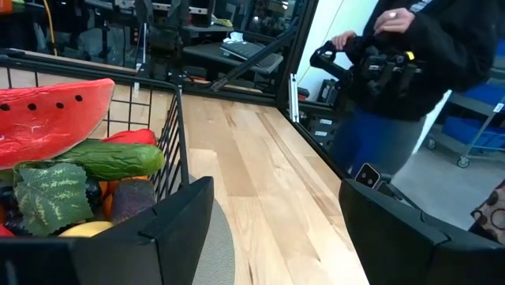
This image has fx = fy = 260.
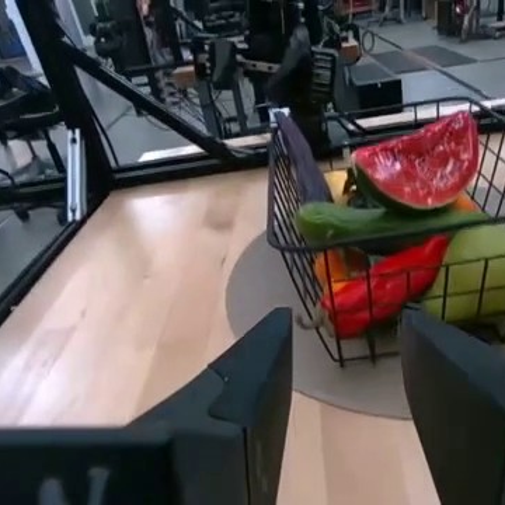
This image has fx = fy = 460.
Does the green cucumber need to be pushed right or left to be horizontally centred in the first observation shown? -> right
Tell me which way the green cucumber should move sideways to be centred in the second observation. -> left
